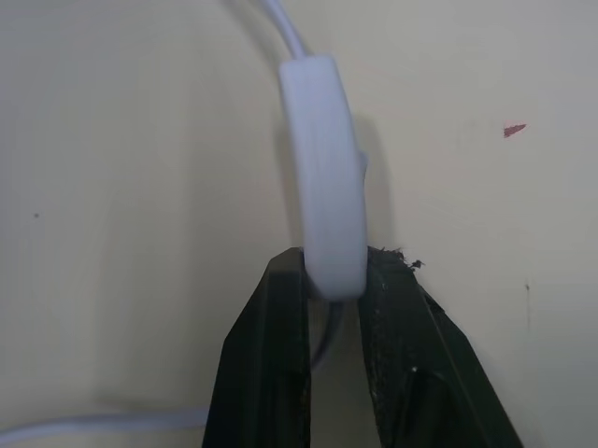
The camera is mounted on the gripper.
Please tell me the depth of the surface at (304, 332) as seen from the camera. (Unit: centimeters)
approximately 6.6 cm
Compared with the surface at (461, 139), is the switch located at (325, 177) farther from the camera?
no
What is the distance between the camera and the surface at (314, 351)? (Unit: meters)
approximately 0.092 m
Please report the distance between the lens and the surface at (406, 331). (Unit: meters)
approximately 0.065 m
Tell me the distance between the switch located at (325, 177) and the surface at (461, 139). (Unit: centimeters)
approximately 6.1 cm
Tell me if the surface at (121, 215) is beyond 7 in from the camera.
no
